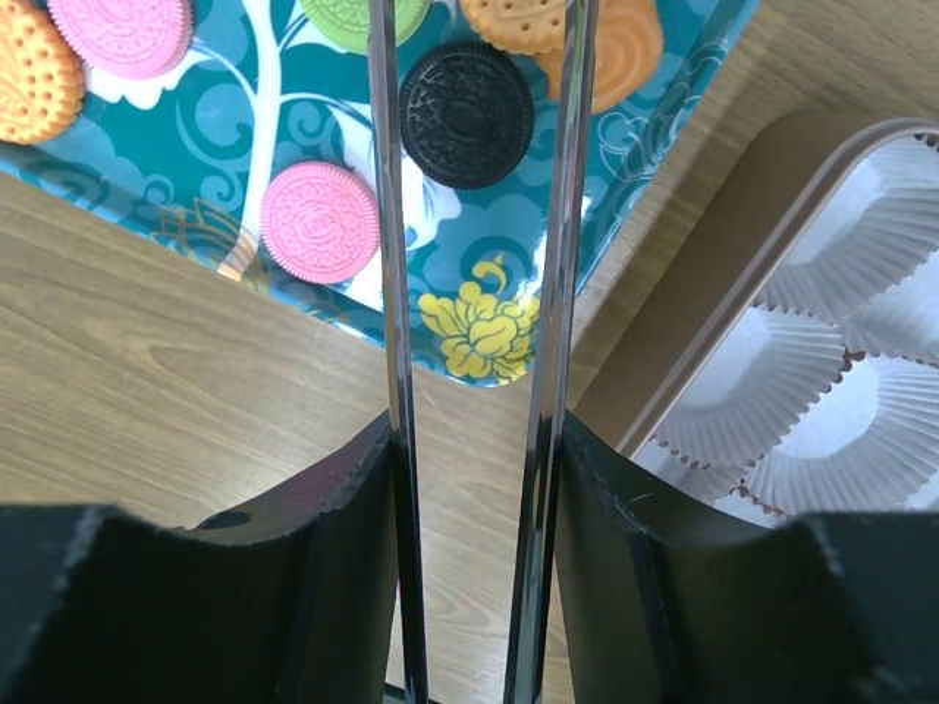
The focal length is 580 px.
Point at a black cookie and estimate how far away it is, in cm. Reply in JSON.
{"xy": [467, 93], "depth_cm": 18.6}
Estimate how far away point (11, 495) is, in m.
0.283
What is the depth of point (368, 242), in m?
0.214
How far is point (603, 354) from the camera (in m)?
0.239
